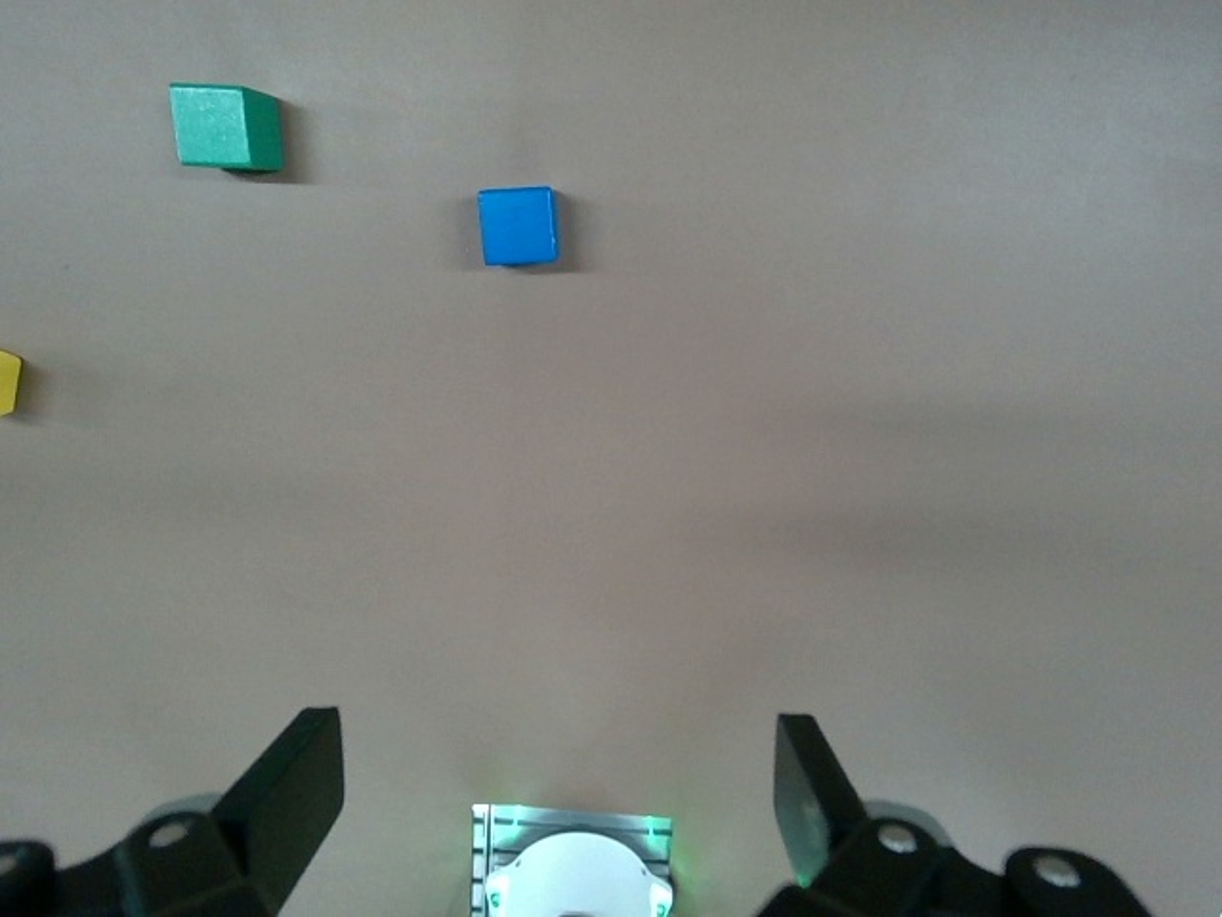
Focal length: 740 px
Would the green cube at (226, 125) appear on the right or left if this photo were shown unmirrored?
left
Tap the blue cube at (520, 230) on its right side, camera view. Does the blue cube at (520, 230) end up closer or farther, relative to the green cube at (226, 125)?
closer
